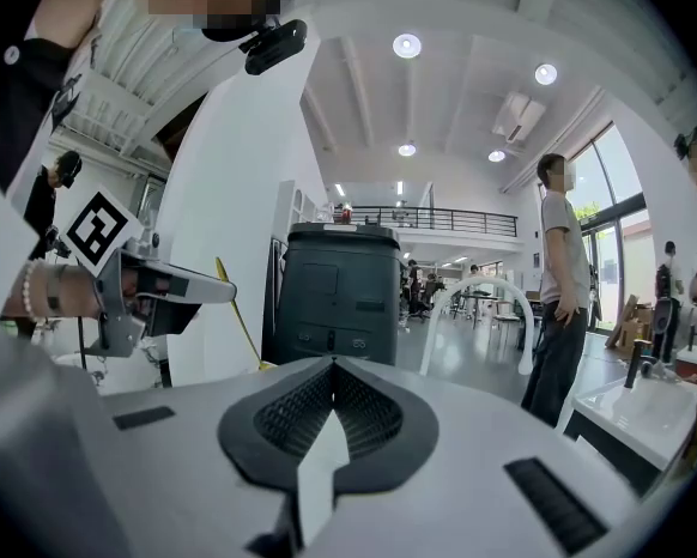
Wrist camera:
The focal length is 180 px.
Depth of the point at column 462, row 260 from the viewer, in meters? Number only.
5.261
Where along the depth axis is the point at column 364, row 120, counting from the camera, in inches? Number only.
155.8
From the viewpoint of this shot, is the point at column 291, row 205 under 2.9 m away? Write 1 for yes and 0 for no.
1
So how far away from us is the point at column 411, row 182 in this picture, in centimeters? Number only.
536.1
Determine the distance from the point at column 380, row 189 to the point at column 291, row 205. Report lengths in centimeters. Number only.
483.1
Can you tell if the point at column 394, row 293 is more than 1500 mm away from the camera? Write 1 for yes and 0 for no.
0
